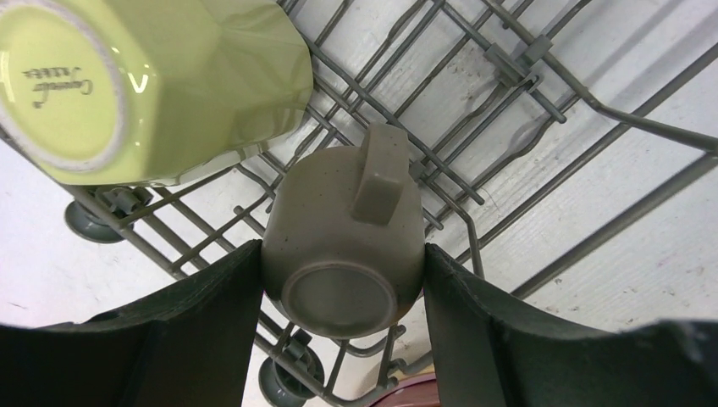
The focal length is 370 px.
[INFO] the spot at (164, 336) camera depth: 71 millimetres
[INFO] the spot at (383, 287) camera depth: 118 millimetres
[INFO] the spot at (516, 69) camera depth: 174 millimetres
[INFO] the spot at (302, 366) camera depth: 167 millimetres
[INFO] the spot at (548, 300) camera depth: 224 millimetres
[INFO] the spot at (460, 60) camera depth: 186 millimetres
